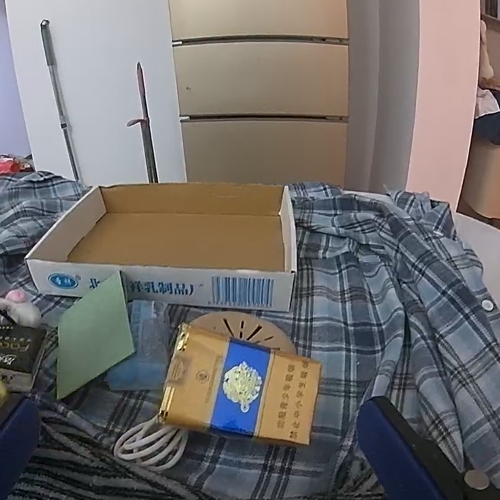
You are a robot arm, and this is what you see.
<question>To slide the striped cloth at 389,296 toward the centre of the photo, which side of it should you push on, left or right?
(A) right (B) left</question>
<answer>A</answer>
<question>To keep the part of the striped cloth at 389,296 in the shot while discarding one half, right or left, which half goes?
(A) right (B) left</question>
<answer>B</answer>
